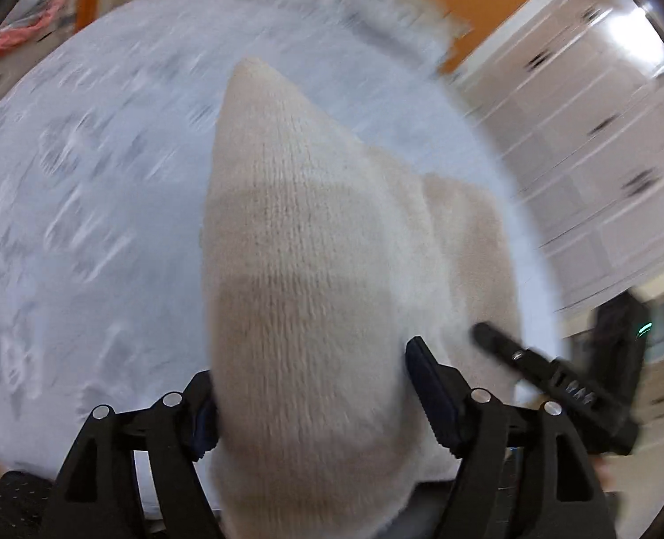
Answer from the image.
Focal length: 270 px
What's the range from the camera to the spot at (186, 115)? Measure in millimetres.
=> 325 mm from the camera.
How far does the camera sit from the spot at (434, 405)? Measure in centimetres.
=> Close to 8.0 cm.
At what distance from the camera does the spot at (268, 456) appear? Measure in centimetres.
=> I'd say 6.9 cm.
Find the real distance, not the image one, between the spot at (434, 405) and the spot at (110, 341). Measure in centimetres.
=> It comes to 24.9 cm.
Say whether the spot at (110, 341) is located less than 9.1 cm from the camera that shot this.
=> No.
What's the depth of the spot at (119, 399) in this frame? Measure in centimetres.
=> 16.1 cm from the camera.
